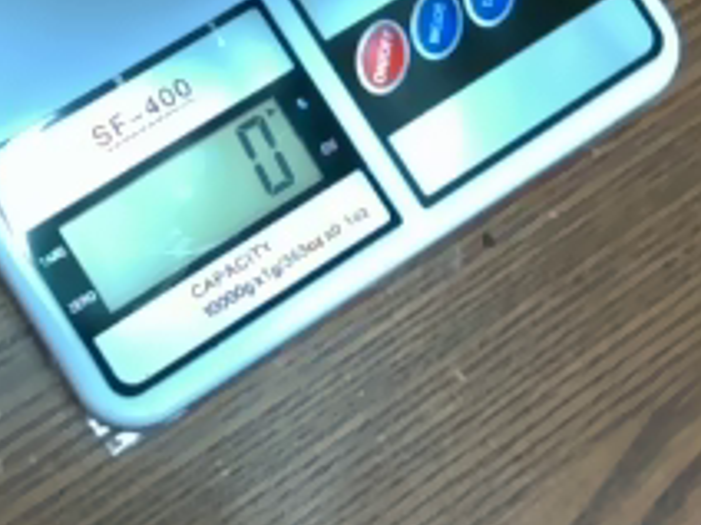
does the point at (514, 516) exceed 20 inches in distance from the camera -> no
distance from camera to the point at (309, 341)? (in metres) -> 0.230 metres
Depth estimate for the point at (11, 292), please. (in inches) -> 7.9 inches
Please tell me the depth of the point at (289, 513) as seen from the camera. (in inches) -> 8.8 inches
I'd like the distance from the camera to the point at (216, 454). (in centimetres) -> 22.1 centimetres
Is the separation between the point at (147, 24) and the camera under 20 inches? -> yes
